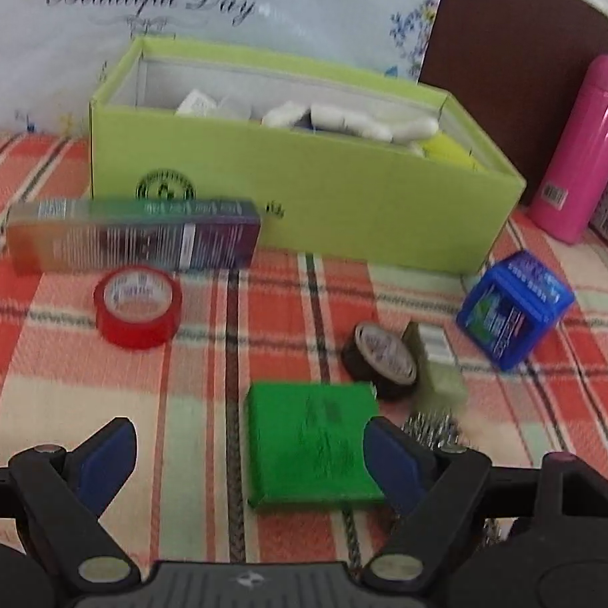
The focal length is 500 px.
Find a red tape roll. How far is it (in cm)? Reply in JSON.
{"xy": [135, 300], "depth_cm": 25.2}
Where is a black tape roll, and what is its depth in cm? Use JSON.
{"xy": [376, 357], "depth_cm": 25.3}
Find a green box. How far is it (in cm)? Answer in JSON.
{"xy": [331, 195], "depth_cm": 29.7}
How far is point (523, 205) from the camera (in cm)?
47.8
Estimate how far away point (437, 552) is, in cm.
6.4
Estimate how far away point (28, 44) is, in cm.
35.6
